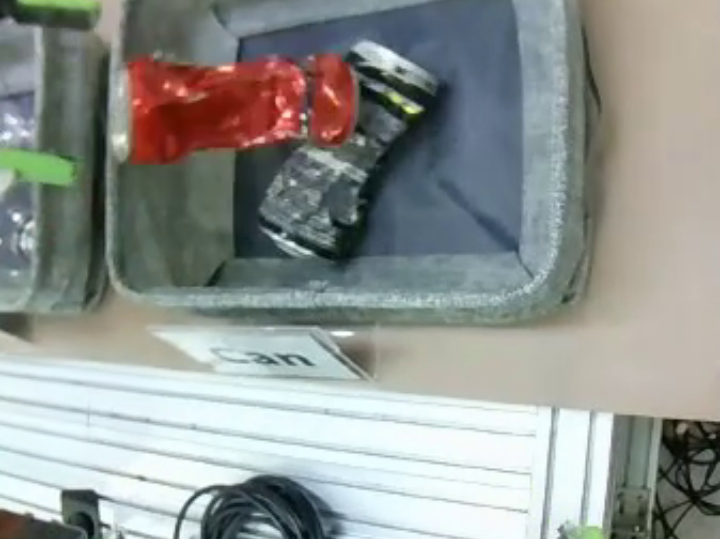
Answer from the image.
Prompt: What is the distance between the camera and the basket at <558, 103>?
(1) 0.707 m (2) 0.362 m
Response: 2

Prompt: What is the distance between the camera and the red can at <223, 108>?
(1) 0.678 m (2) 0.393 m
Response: 2

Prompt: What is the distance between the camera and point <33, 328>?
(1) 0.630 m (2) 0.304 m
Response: 1

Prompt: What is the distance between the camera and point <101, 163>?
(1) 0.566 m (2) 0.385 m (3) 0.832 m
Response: 1

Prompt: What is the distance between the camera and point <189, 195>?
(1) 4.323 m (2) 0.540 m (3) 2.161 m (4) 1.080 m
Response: 2

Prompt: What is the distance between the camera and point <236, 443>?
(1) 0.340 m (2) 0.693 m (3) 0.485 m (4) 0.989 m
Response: 2

